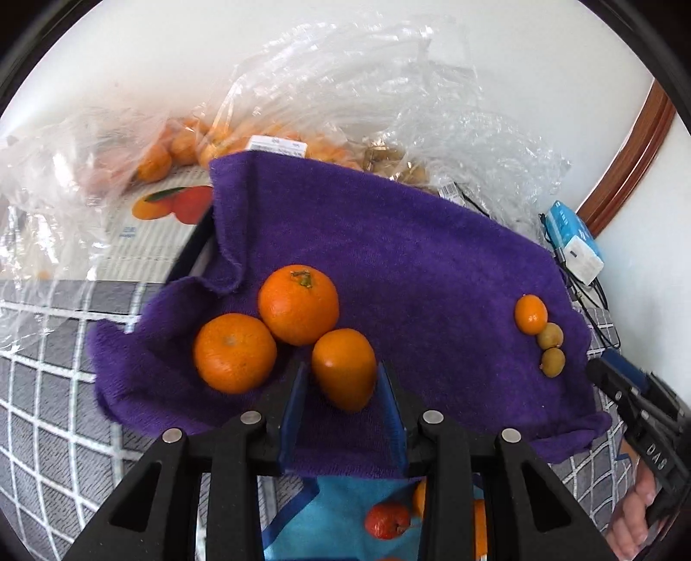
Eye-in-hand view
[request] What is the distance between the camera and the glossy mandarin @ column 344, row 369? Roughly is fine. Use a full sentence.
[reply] From the viewpoint of this photo, the glossy mandarin @ column 344, row 369 is 11 cm away.
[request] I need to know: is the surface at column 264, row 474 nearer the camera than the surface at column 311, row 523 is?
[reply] Yes
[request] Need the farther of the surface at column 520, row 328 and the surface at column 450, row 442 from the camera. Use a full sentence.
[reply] Of the surface at column 520, row 328 and the surface at column 450, row 442, the one with the larger depth is the surface at column 520, row 328.
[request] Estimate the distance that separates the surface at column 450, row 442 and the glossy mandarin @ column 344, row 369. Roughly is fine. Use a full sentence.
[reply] The estimated distance from the glossy mandarin @ column 344, row 369 to the surface at column 450, row 442 is 6 cm.
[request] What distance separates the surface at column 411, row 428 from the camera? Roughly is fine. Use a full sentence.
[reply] The image puts the surface at column 411, row 428 at a depth of 7 cm.
